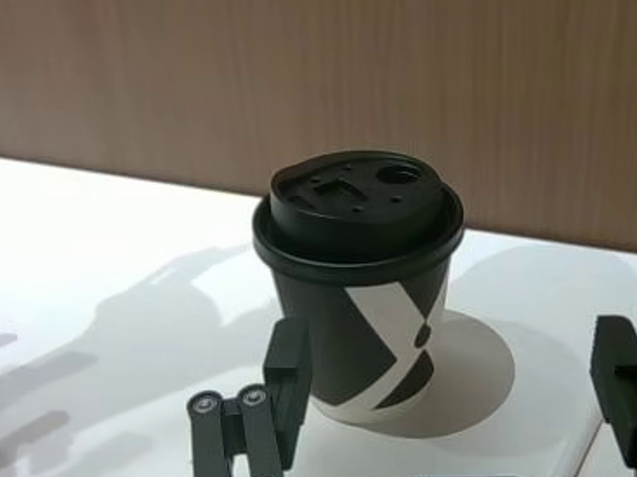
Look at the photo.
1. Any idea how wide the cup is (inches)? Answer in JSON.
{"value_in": 3.0}
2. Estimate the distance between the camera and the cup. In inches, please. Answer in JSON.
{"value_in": 10.2}
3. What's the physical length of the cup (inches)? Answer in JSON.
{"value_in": 4.6}
